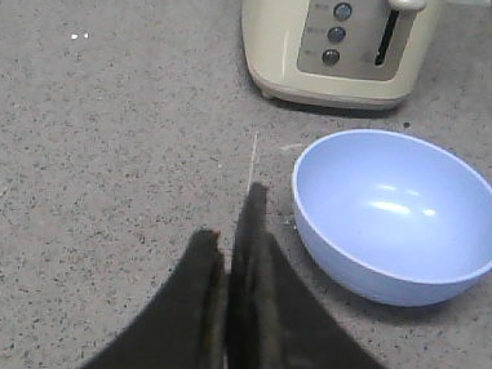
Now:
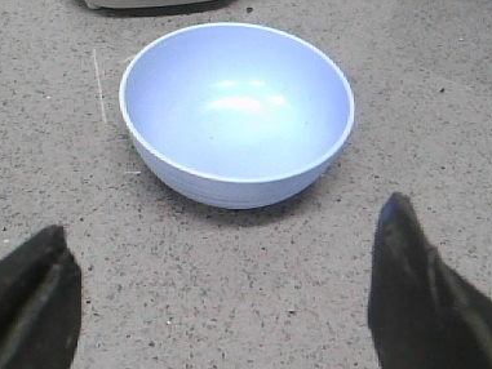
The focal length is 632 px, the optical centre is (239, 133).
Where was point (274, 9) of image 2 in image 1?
[429, 129]
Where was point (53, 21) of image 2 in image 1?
[232, 102]
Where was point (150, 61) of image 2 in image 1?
[320, 152]
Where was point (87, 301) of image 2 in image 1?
hidden
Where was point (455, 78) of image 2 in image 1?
out of view
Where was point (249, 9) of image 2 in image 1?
[407, 124]
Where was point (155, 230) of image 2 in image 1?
hidden
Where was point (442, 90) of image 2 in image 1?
out of view
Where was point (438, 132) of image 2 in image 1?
out of view
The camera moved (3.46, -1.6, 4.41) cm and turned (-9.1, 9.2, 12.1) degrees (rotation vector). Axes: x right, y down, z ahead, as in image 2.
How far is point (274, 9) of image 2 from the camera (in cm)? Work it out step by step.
Match in image 1: (429, 129)
Lens distortion: small
Without the rotation = (429, 129) rotated by (9.1, -9.2, -12.1) degrees = (310, 1)
Shift in x = 310 - 274 = 36 px
Pixels from centre = 310 - 239 = 71 px
Depth = (focal length * move right - pixels from centre * move ahead) / shift = (632 * 3.46 - 71 * 4.41) / 36 = (2186.72 - 313.11) / 36 = 1873.61 / 36 = 52.0 cm
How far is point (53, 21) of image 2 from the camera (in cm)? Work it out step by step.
Match in image 1: (232, 102)
Lens distortion: small
Without the rotation = (232, 102) rotated by (9.1, -9.2, -12.1) degrees = (111, 12)
Shift in x = 111 - 53 = 58 px
Pixels from centre = 111 - 239 = -128 px
Depth = (focal length * move right - pixels from centre * move ahead) / shift = (632 * 3.46 - (-128) * 4.41) / 58 = (2186.72 - (-564.48)) / 58 = 2751.2 / 58 = 47.4 cm
